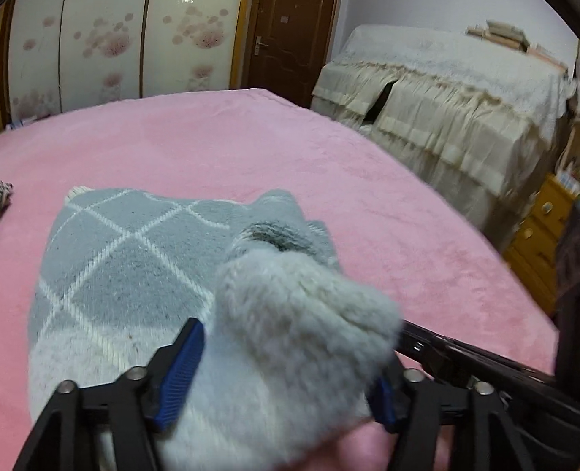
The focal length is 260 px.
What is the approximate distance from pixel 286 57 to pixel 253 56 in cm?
35.8

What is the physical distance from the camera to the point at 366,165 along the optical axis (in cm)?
52.2

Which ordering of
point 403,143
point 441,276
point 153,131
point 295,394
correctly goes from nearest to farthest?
point 295,394 → point 441,276 → point 153,131 → point 403,143

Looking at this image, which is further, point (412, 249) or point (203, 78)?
point (203, 78)

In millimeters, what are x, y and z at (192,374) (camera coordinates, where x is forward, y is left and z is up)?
(86, 38, -54)

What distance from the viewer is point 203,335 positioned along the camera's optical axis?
10.4 cm

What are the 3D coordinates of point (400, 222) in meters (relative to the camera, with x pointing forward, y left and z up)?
(0.372, -0.169, 0.023)

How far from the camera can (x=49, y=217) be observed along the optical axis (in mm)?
262

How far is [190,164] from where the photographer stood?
0.420 meters

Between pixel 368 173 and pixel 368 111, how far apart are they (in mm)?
961

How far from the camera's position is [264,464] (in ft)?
0.220

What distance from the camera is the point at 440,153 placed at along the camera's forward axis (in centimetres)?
87.7

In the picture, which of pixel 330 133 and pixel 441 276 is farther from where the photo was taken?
pixel 330 133

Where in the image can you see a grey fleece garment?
(138, 266)

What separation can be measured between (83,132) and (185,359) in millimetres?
887

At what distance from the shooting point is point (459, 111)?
782 millimetres

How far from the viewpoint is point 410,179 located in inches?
20.87

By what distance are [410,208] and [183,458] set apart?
0.449 meters
